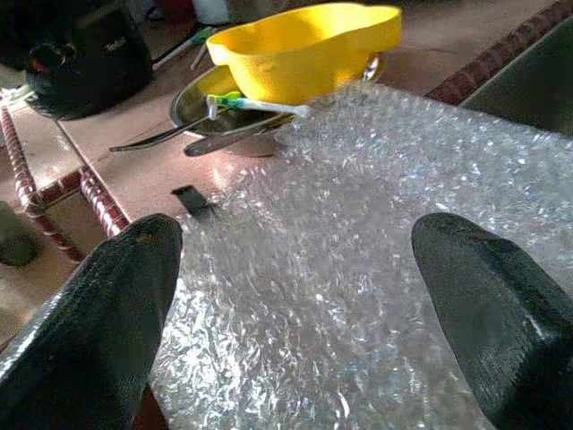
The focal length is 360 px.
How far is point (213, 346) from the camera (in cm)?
12.9
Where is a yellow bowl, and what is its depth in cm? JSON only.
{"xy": [289, 57], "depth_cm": 22.7}
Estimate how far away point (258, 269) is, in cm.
14.4
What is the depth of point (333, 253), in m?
0.14
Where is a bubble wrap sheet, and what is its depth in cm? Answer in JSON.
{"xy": [303, 326], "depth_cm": 12.0}
